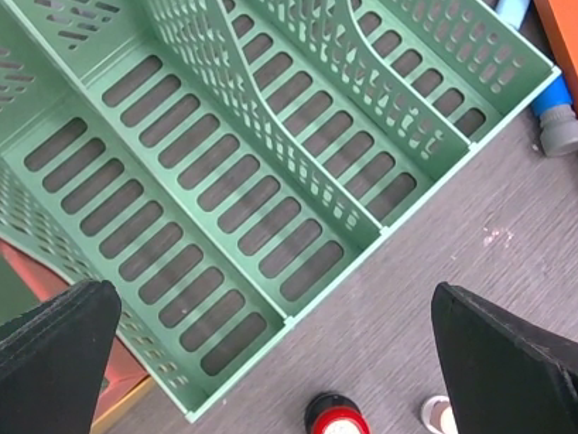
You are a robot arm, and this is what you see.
[request] farther from camera: the red-capped bottle at (338, 433) than the spot at (560, 64)?
[reply] no
[request] Between the spot at (125, 65) and the spot at (332, 181), which is nearer the lens?
[reply] the spot at (332, 181)
[request] The spot at (324, 208) or the spot at (570, 372), farther from camera?
[reply] the spot at (324, 208)
[request] Is the spot at (281, 354) more distant from the camera than 260mm?
[reply] yes
